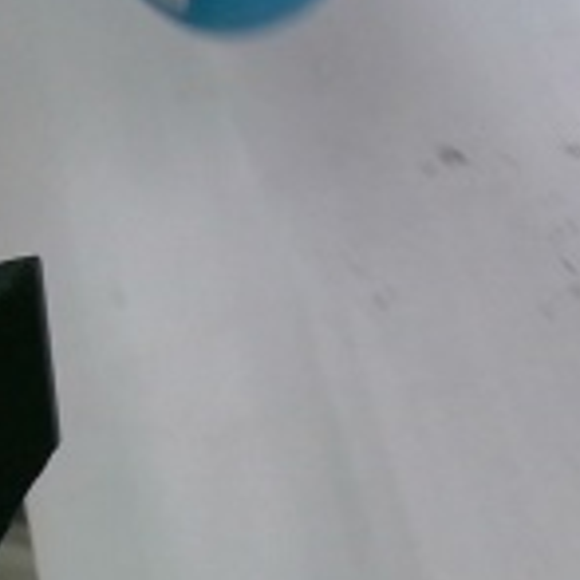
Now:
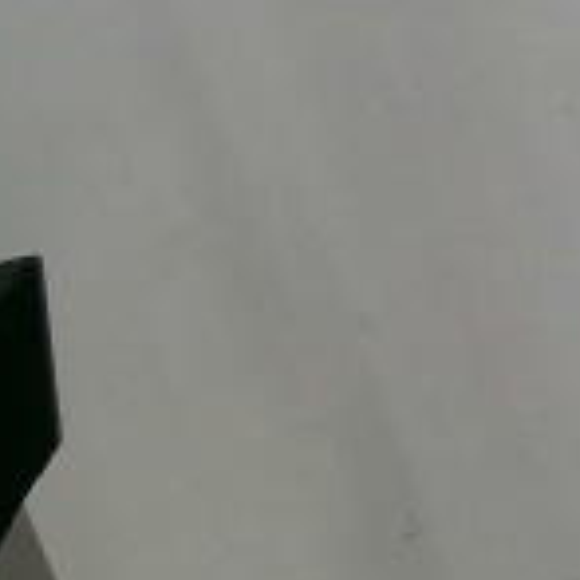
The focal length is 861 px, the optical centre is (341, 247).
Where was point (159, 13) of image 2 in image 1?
[358, 507]
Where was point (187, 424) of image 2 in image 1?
out of view
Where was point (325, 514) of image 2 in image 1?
out of view
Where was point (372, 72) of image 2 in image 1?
out of view
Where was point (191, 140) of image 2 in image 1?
out of view
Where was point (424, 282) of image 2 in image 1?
out of view
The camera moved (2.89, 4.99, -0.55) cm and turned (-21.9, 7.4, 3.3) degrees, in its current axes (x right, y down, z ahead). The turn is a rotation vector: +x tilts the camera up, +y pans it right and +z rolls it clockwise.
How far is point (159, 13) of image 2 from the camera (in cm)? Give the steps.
Same point in image 1: (358, 507)
Lens distortion: small
Without the rotation = (358, 507) rotated by (21.9, -7.4, -3.3) degrees = (252, 172)
Parallax in y = 172 - 13 = 159 px
Pixels from centre = 172 - 247 = -75 px
Depth = (focal length * move down - pixels from centre * move ahead) / parallax = (861 * 4.99 - (-75) * (-0.55)) / 159 = (4296.39 - 41.25) / 159 = 4255.14 / 159 = 26.8 cm
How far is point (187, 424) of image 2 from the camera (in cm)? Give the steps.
Same point in image 1: out of view, so can't triangulate
Estimated depth: about 25.5 cm
